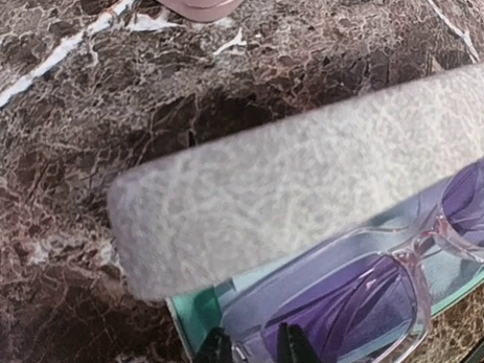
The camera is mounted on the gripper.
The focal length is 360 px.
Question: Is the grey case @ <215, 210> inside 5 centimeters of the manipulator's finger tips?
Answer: no

